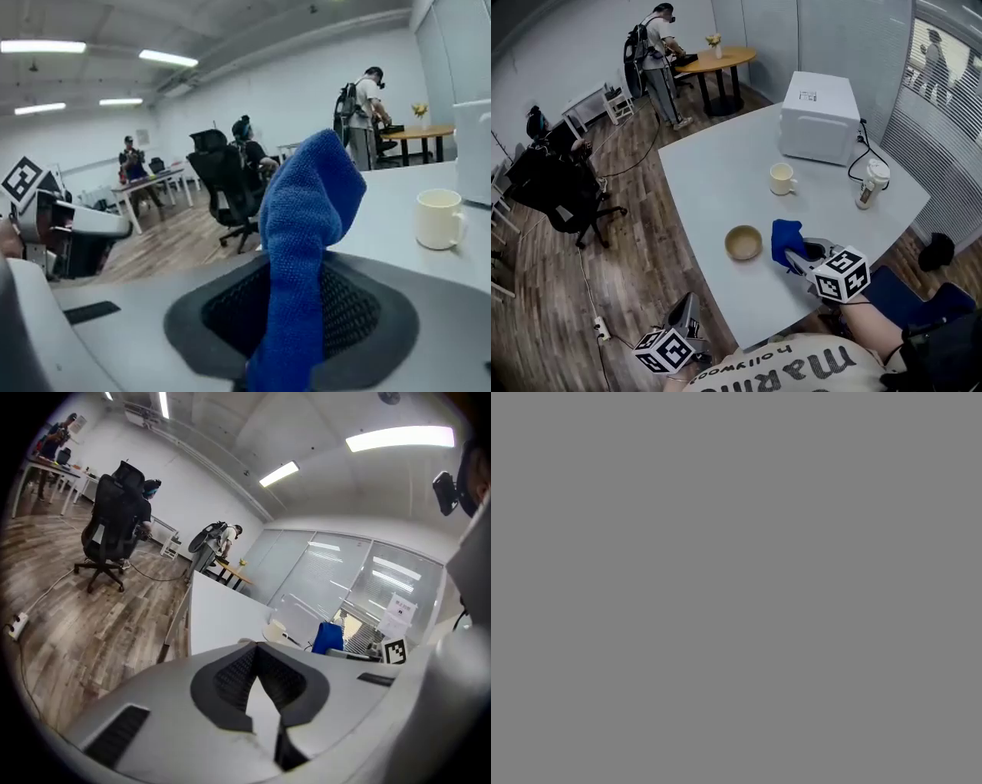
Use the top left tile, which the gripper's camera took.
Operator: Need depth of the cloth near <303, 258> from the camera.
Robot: Roughly 90 millimetres.
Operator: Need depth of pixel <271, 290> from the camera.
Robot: Roughly 97 millimetres.
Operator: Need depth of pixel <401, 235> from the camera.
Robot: Roughly 315 millimetres.
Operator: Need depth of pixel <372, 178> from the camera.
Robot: Roughly 649 millimetres.
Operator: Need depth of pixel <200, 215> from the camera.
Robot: Roughly 3254 millimetres.
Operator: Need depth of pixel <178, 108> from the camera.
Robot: Roughly 5483 millimetres.
